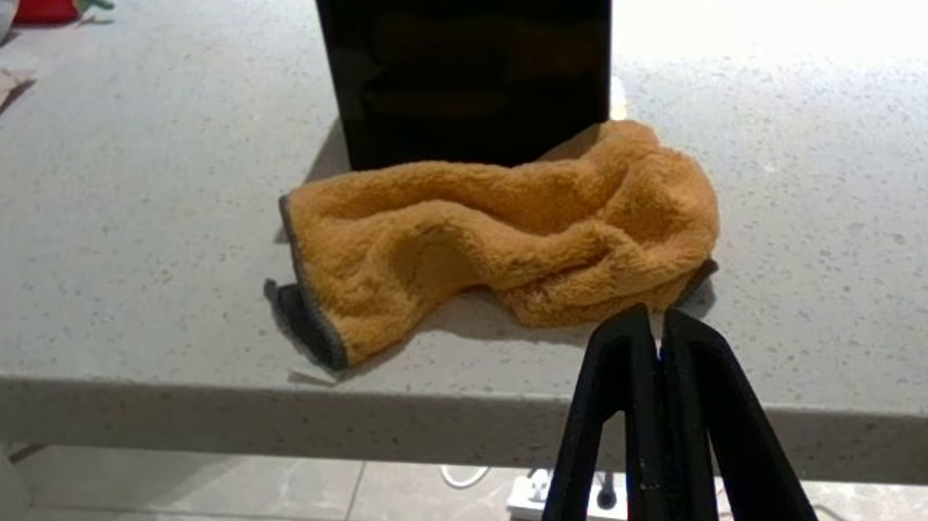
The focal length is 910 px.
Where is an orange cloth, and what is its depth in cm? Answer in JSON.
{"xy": [501, 239], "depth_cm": 35.6}
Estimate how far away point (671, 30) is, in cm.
60.3
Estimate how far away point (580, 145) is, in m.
0.42
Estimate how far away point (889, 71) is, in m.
0.55
